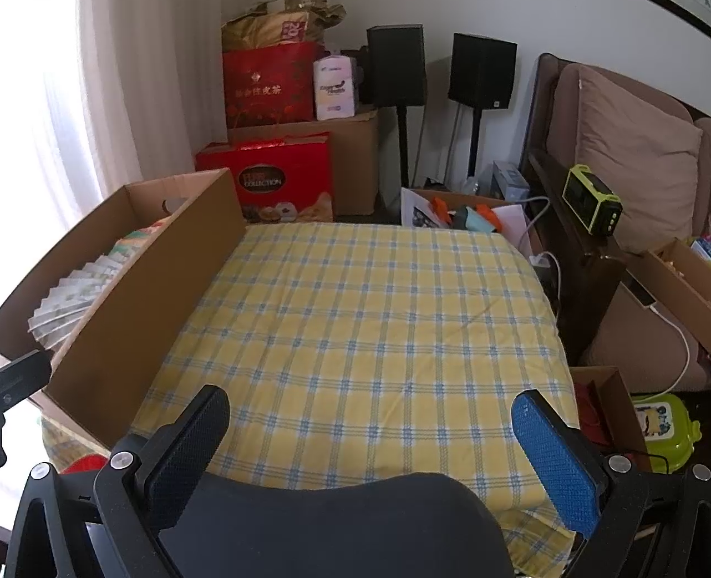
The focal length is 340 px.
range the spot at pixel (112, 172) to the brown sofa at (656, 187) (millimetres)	1324
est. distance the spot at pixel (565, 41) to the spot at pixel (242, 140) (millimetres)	1086
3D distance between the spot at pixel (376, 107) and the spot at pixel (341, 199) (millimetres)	273
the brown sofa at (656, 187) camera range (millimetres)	677
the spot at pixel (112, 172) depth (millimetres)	452
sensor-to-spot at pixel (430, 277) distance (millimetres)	421
